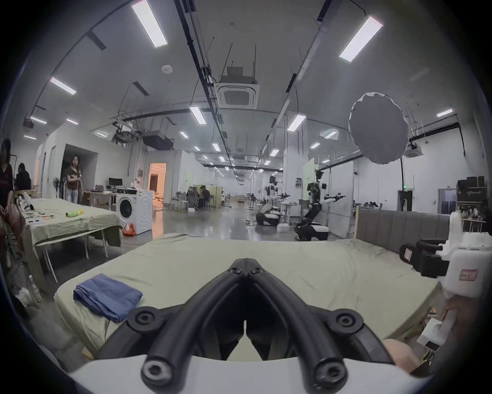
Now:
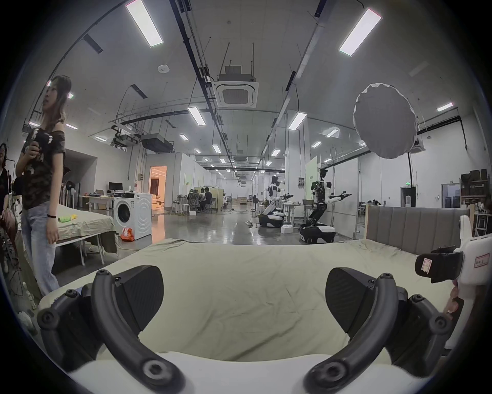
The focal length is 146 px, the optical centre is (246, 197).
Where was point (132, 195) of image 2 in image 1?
[134, 192]
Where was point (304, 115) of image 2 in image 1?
[304, 117]
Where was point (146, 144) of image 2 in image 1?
[147, 141]
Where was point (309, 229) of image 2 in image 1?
[304, 228]
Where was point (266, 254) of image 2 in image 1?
[261, 248]
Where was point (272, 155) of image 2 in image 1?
[271, 154]
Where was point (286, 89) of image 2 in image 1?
[286, 91]
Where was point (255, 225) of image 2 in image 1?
[252, 222]
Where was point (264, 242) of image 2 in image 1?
[261, 239]
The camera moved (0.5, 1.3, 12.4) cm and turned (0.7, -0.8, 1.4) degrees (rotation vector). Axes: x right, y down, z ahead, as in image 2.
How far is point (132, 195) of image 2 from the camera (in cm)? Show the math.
In image 1: (134, 192)
Lens distortion: too large to triangulate
Depth by eye ~ 205.5 cm
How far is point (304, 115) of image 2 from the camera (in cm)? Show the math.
In image 1: (304, 117)
Lens distortion: too large to triangulate
Depth by eye ~ 380.4 cm
